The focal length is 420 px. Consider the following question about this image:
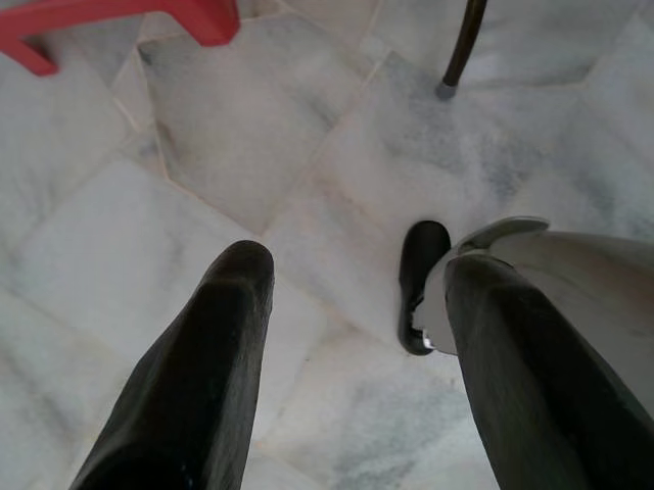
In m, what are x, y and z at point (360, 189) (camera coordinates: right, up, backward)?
(0.047, 0.078, -0.611)

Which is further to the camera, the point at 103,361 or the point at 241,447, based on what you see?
the point at 103,361

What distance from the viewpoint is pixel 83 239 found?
64.9 centimetres

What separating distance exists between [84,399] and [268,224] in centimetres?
41.8

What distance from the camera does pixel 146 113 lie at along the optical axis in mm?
627

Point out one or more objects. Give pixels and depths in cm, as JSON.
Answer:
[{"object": "marble floor", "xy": [205, 154], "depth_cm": 62.4}]

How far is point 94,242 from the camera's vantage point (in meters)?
0.648

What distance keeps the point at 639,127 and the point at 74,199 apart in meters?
0.843

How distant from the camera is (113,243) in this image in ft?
2.116

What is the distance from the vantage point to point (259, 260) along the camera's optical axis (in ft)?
0.308

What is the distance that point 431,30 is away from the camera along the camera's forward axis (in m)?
0.588

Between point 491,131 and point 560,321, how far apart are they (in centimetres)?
58.5

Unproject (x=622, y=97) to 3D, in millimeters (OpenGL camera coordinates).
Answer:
(415, 204, -579)

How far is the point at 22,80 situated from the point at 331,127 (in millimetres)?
484

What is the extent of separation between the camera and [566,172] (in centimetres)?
58.9

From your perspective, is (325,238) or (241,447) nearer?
(241,447)

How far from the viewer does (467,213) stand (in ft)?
1.974
